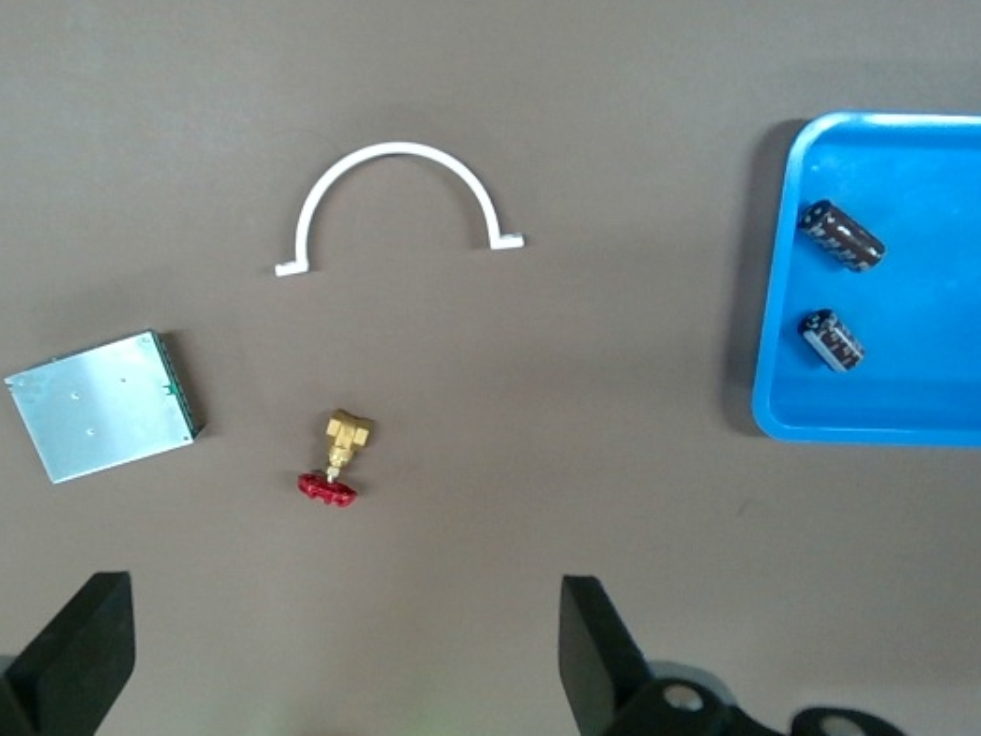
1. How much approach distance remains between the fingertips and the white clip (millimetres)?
420
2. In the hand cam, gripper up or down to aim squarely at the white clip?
up
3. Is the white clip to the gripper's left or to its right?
right
